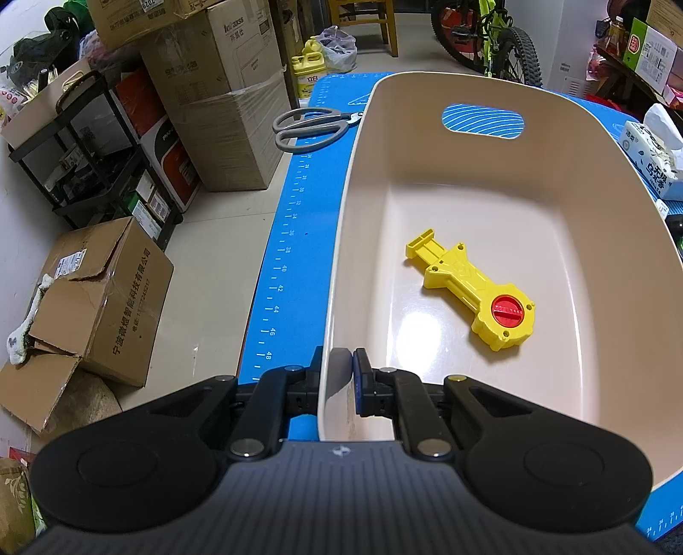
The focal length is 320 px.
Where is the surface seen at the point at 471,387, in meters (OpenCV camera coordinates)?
(0.038, 0.032, 0.085)

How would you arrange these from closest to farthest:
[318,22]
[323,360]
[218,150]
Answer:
[323,360], [218,150], [318,22]

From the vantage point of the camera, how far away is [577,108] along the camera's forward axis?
19.3cm

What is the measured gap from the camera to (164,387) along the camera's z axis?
0.67 m

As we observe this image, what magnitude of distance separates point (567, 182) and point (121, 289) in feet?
2.76

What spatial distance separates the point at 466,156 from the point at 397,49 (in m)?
1.72

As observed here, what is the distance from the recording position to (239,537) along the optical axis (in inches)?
1.33

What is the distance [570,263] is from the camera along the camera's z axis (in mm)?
236

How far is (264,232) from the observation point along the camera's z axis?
898 millimetres

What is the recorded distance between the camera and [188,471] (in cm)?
4.6

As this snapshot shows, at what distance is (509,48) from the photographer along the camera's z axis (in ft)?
2.30

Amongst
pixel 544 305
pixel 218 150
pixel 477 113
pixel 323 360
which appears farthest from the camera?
pixel 218 150

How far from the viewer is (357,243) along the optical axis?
174 millimetres

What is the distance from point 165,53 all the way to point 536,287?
0.92m

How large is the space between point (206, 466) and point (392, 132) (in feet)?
0.90

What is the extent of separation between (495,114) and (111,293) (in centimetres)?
82.4

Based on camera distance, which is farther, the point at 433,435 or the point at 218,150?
the point at 218,150

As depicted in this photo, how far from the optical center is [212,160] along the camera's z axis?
0.91 meters

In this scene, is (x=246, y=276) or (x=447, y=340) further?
(x=246, y=276)

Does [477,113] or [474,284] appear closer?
[474,284]

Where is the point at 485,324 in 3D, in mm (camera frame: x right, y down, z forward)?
(95, 30, 199)

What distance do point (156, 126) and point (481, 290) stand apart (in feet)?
3.17

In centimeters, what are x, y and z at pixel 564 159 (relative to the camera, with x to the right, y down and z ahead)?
(20.8, -11.3, 23.1)
